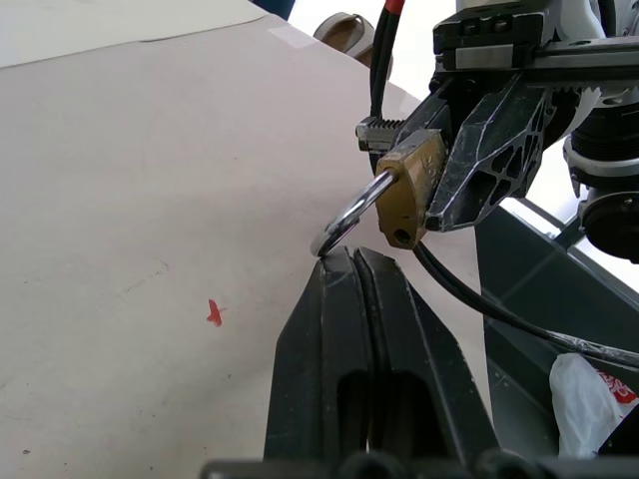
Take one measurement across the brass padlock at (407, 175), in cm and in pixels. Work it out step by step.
Real size ≈ 3.1 cm
Endpoints: (389, 243), (420, 129)
Size in pixels = √((420 - 389)² + (243 - 129)²) = 118 px
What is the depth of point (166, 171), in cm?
26.2
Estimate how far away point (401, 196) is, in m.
0.092
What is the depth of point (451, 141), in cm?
12.6
